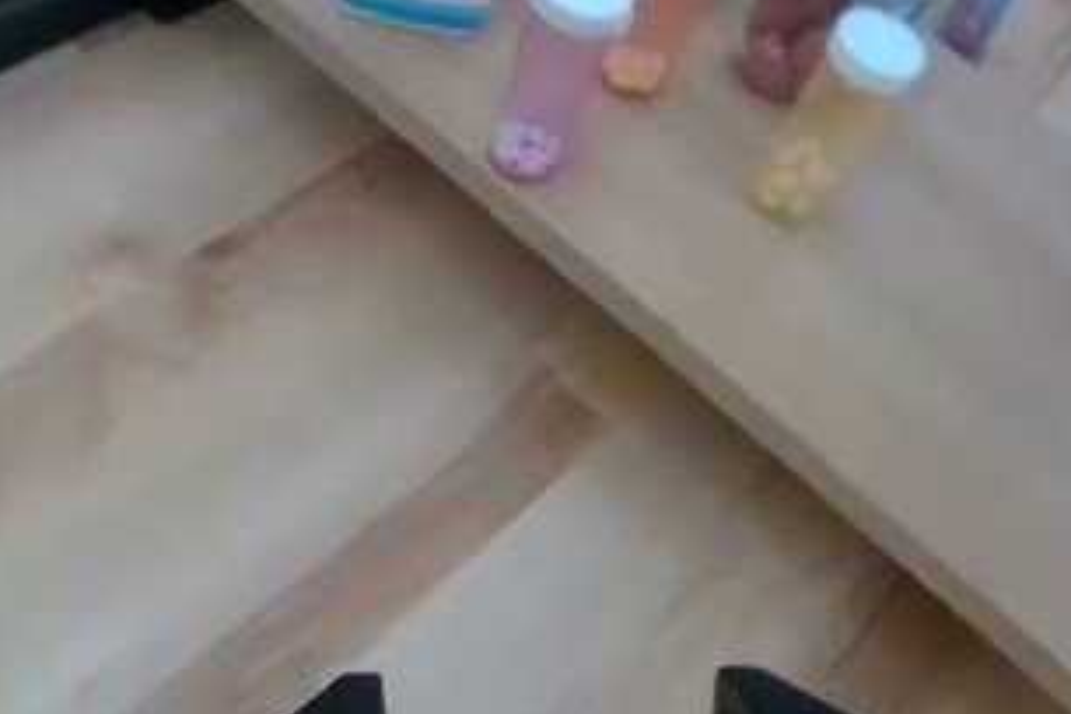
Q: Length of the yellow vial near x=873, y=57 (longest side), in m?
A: 0.064
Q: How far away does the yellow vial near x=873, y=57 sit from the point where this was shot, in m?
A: 0.300
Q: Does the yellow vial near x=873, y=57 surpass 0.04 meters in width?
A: no
